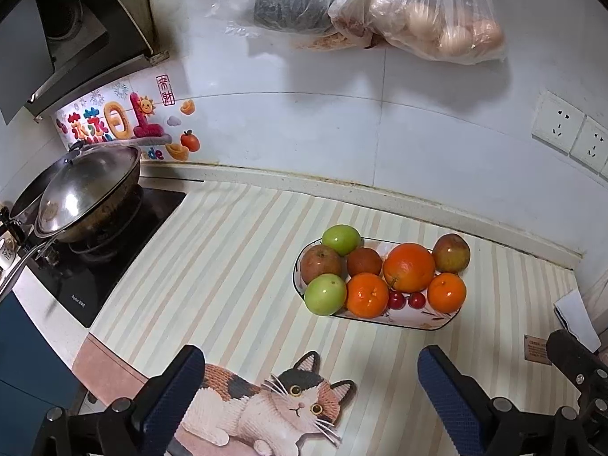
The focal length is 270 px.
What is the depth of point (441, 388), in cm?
8.9
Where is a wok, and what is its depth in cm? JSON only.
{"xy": [86, 198], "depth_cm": 39.6}
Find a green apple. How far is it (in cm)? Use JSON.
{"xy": [326, 295], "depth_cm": 35.1}
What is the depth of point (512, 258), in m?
0.462
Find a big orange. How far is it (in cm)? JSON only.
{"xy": [409, 267], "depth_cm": 37.8}
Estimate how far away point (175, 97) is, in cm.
47.3
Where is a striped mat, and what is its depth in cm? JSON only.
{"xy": [219, 278], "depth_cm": 46.8}
